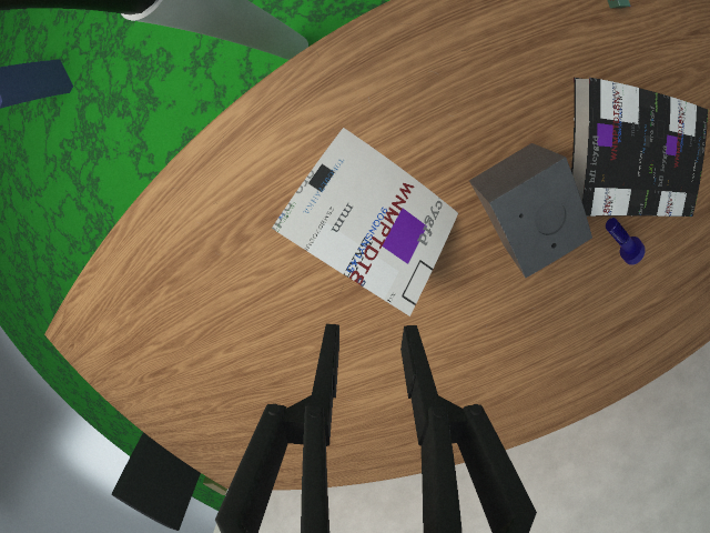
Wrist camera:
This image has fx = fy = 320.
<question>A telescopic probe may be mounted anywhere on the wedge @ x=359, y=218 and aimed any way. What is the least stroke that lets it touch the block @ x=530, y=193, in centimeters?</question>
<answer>2.9cm</answer>
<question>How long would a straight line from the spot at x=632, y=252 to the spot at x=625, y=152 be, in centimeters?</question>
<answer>14.3cm</answer>
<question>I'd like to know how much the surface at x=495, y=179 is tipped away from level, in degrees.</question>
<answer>90°</answer>
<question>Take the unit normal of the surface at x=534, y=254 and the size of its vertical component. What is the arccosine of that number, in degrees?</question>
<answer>0°</answer>
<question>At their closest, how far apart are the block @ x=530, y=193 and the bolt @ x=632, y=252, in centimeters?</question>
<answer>7.0cm</answer>
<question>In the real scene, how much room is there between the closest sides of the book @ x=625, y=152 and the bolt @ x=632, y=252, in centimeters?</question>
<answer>0.8cm</answer>
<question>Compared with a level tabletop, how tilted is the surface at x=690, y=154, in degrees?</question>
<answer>0°</answer>
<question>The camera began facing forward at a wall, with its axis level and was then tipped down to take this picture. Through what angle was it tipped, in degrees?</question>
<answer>60°</answer>
